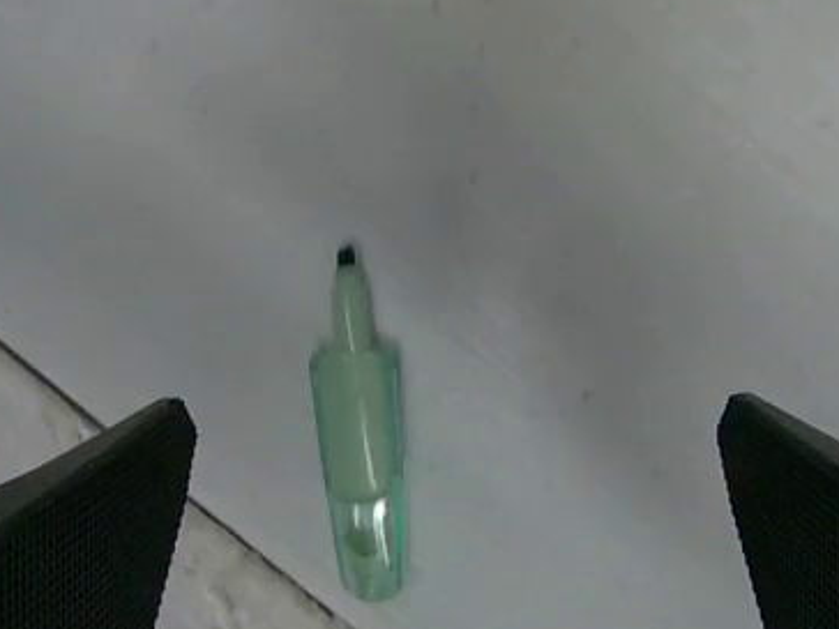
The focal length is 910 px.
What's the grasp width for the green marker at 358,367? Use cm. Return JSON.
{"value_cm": 2.5}
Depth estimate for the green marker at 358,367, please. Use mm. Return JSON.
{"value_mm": 275}
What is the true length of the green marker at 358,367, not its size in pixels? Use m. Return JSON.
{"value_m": 0.114}
